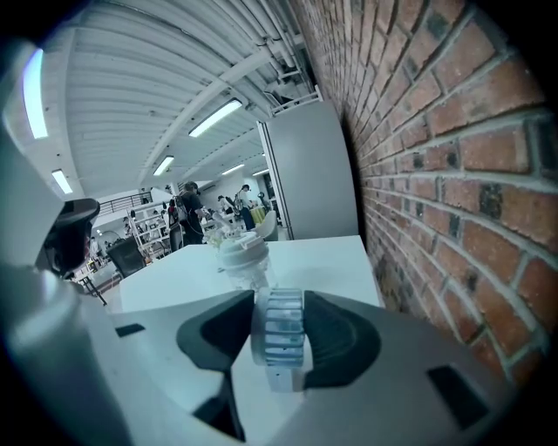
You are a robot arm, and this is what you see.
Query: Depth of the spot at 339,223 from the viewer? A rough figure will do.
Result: approx. 88 centimetres
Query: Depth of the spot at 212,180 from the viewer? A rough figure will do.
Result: approx. 433 centimetres
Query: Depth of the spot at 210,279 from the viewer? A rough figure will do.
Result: approx. 40 centimetres
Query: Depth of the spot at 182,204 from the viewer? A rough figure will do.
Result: approx. 149 centimetres
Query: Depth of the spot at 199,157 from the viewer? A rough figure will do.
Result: approx. 377 centimetres
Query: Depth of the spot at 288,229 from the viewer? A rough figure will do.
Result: approx. 102 centimetres
